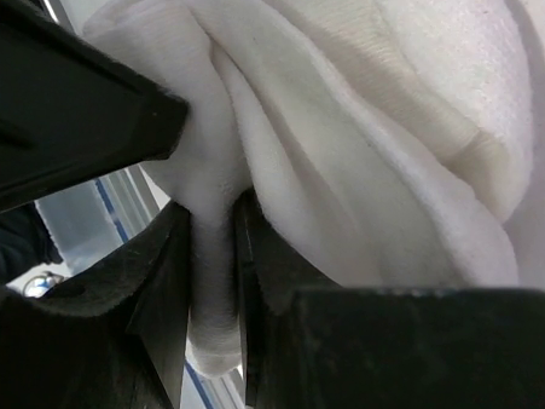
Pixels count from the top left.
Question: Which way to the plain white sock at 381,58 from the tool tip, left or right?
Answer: Right, judging by the image.

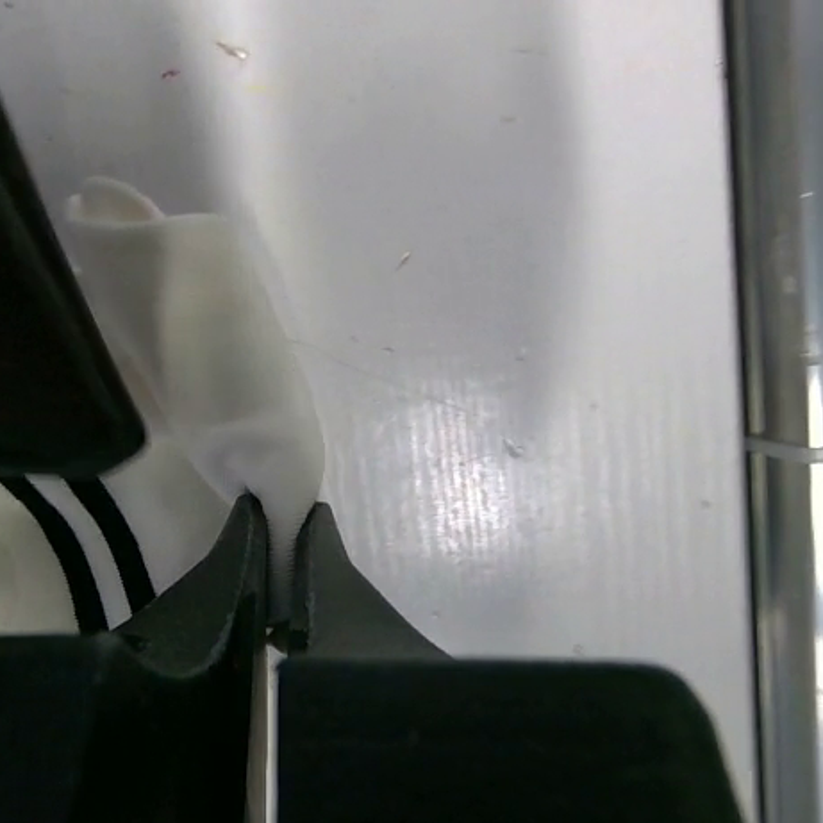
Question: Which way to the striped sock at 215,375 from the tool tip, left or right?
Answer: Left, judging by the image.

